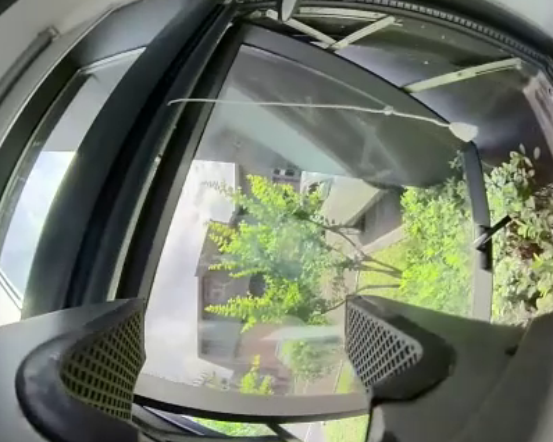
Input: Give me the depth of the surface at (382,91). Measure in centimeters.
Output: 43.3
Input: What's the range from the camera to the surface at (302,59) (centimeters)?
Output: 39.5
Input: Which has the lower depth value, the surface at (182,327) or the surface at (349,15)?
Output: surface at (182,327)
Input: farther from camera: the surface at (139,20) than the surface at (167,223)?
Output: yes
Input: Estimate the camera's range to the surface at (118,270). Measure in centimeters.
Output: 18.9
